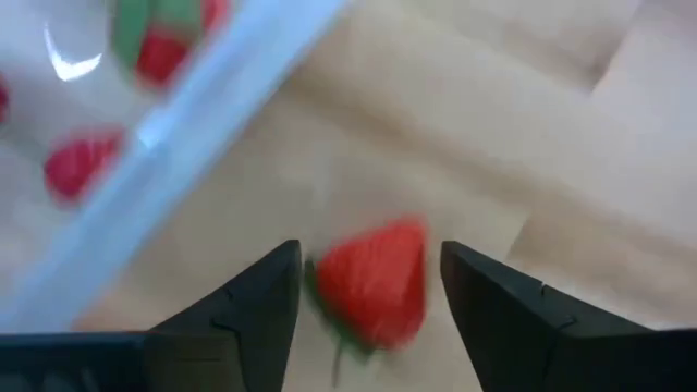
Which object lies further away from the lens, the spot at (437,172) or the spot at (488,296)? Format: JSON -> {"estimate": "spot at (437,172)"}
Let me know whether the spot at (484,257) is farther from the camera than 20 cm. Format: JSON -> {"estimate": false}
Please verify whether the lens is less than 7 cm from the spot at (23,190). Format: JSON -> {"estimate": false}
